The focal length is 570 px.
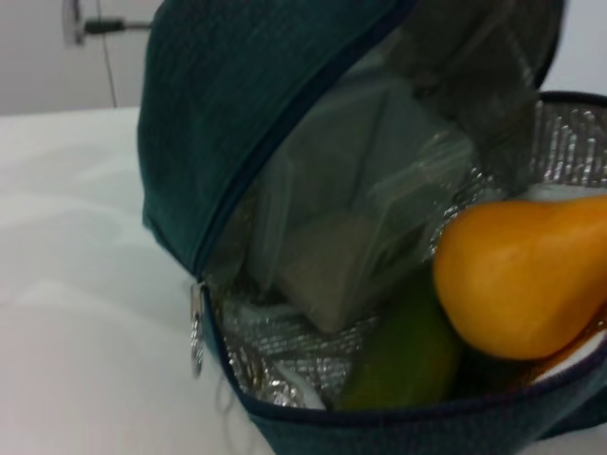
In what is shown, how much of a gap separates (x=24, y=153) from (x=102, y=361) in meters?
0.312

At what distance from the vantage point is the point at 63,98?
1.153 meters

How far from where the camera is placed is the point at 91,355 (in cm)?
32.2

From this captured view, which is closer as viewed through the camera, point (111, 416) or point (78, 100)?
point (111, 416)

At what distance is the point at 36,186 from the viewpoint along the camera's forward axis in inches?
19.36

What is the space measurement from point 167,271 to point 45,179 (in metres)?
0.184

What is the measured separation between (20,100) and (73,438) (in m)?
1.029

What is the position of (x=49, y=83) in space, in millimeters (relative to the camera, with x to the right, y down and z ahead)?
(-508, -284, 1134)

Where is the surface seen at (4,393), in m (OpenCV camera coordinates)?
(-0.155, 0.084, 0.294)

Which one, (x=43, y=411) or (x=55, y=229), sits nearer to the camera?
(x=43, y=411)

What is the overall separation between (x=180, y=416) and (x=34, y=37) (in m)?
1.017

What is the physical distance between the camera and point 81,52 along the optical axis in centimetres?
111.4

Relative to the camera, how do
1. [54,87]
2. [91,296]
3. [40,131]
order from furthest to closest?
[54,87] → [40,131] → [91,296]

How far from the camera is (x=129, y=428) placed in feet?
0.920

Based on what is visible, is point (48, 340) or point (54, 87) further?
point (54, 87)

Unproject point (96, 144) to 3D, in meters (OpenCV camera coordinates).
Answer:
(-0.213, -0.084, 0.577)

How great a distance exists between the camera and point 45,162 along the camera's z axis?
53.4cm

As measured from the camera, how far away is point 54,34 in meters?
1.086

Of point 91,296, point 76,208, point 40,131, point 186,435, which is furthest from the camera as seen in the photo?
point 40,131

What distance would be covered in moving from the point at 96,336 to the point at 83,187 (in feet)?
0.663

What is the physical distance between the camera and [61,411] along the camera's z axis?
28.7cm

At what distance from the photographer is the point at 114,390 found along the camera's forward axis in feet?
0.988

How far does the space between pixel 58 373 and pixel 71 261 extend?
0.111 metres
